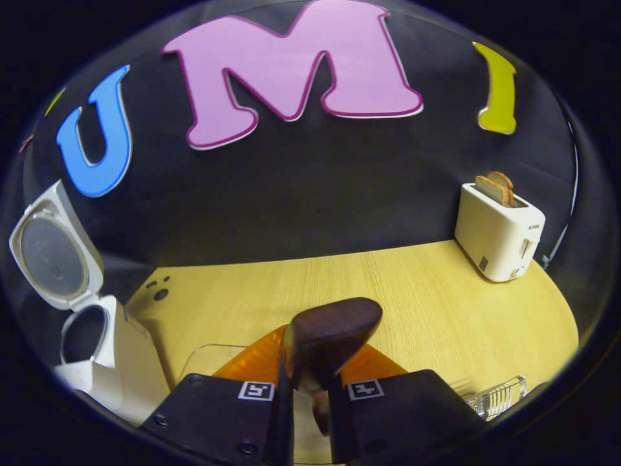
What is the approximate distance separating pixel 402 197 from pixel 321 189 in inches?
6.26

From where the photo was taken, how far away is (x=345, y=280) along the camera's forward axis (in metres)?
0.403

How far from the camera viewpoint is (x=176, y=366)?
237 millimetres

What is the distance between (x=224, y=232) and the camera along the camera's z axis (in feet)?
1.349

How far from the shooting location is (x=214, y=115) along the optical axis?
22.5 cm

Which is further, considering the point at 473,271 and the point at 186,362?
the point at 473,271

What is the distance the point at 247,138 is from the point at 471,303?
0.482 meters

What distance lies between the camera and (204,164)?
0.286 metres

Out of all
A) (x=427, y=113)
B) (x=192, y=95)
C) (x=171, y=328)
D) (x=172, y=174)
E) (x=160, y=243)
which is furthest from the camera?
(x=160, y=243)

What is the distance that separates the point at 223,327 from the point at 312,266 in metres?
0.242

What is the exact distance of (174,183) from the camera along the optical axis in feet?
0.996

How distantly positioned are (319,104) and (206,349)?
483mm

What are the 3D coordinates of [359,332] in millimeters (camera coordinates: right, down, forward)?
(17, 38, 62)

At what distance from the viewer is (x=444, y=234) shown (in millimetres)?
439

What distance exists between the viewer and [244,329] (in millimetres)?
327

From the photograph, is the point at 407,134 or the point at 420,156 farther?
the point at 420,156

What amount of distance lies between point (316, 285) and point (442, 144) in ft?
1.290

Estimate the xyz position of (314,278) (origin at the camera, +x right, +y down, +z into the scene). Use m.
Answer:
(0.008, 0.108, 0.427)

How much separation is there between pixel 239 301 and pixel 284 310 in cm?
10.8

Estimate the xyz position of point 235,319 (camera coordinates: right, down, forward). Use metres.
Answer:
(-0.143, 0.189, 0.351)

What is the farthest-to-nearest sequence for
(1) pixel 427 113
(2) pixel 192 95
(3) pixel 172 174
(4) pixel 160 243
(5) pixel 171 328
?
(4) pixel 160 243
(5) pixel 171 328
(3) pixel 172 174
(1) pixel 427 113
(2) pixel 192 95

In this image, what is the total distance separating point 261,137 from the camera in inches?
10.52

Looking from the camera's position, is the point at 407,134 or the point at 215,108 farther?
the point at 407,134
